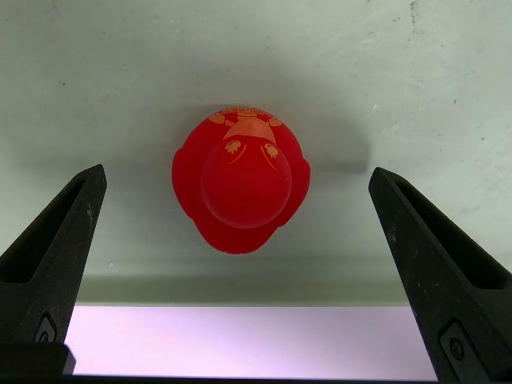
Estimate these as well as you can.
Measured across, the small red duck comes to 0.043 meters.
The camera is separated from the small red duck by 0.089 meters.
